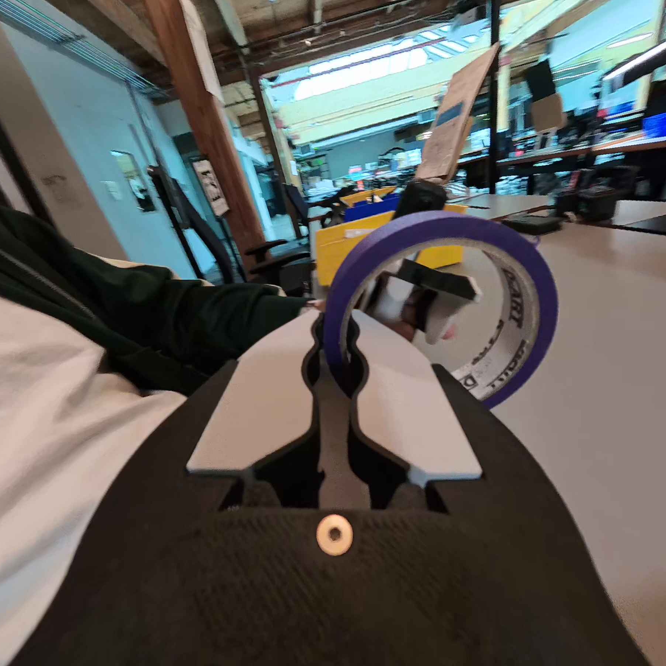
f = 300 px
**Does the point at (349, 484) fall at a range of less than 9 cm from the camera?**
No

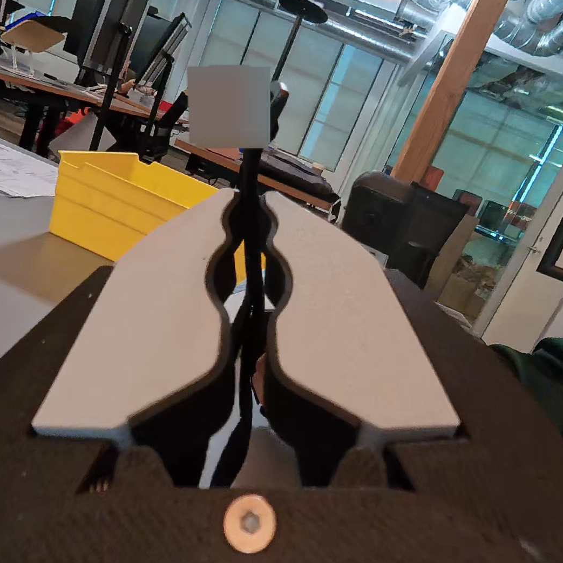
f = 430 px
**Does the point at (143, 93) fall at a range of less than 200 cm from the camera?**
No

